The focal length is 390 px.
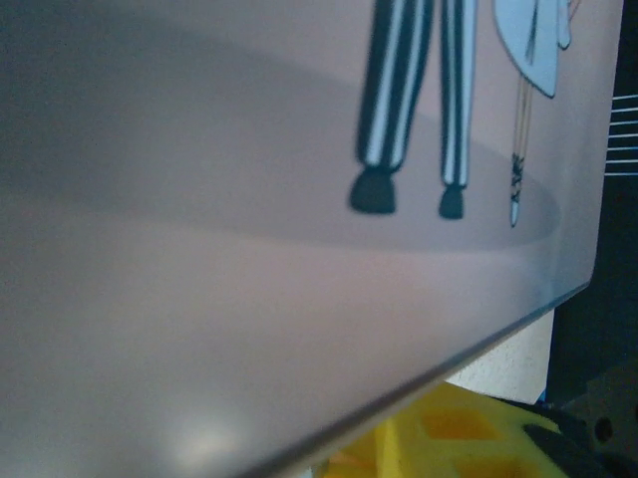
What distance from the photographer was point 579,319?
59.1 cm

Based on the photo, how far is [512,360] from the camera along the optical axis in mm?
404

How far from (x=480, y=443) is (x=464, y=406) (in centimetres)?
1.1

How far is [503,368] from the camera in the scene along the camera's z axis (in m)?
0.383

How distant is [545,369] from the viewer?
1.826ft

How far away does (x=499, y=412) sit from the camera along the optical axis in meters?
0.066

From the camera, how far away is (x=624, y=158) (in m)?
0.555

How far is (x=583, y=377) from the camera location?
58.8cm

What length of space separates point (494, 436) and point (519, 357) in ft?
1.413

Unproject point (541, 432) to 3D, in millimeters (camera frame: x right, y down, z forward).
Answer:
(35, 30, 60)

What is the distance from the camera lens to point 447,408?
0.226 ft

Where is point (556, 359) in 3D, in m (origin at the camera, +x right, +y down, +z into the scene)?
(0.378, 0.193, 0.611)

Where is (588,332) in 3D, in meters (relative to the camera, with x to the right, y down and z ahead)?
(0.410, 0.142, 0.583)

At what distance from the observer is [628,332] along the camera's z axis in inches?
21.76
